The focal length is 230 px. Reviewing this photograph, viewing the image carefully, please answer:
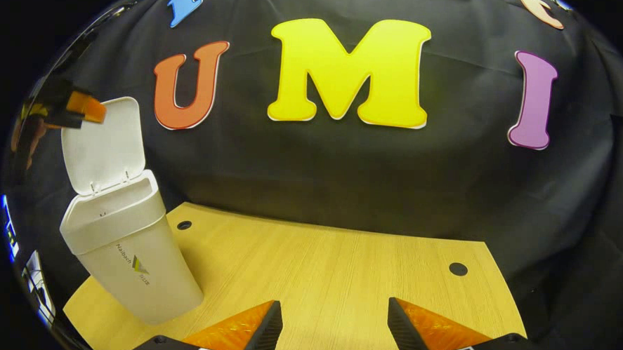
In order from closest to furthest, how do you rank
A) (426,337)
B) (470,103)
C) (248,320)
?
(426,337), (248,320), (470,103)

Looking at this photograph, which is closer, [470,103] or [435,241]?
[470,103]

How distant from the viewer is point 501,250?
1.587ft

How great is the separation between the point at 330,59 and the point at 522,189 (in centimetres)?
60.7

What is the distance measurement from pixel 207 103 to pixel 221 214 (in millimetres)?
423

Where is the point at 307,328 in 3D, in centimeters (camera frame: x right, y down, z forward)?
(-1.7, 31.2, 31.8)

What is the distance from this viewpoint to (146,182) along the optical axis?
0.379m

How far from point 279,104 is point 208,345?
52.2cm

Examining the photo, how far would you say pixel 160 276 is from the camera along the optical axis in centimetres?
28.7

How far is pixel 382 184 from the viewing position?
1.733 feet

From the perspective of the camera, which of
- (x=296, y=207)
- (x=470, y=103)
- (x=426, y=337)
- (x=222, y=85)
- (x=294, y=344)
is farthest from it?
(x=296, y=207)

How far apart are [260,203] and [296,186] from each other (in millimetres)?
143

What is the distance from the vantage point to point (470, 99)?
0.378m

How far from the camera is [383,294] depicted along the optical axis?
0.392 meters

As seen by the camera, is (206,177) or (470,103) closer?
(470,103)

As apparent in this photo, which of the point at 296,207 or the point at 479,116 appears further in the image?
the point at 296,207

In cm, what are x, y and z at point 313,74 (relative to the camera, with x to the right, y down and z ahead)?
(-0.2, -25.9, 46.4)

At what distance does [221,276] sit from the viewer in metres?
0.450

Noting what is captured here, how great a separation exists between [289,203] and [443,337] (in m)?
0.582

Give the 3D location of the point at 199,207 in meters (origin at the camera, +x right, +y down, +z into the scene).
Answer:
(-0.436, 0.126, 0.789)

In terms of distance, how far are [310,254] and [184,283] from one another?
0.319 m

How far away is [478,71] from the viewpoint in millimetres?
349

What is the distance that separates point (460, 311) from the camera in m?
0.307
